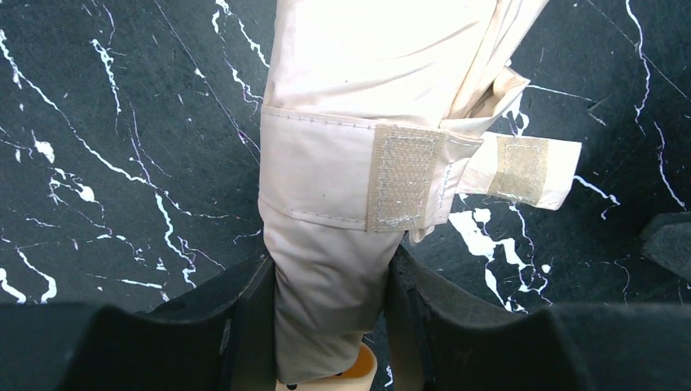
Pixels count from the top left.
Quick check: how far is pixel (331,83) from the velcro strap @ (403,175)? Roughly is fine.
3 cm

Which is nearer in depth, pixel (665,142) or the velcro strap @ (403,175)?
The velcro strap @ (403,175)

I need the actual distance from pixel (533,272) to pixel (378,89), not the on-screen one. Roughly is fine.
13 cm

How far from pixel (613,171) is pixel (299,75)? Roughly is fine.
15 cm

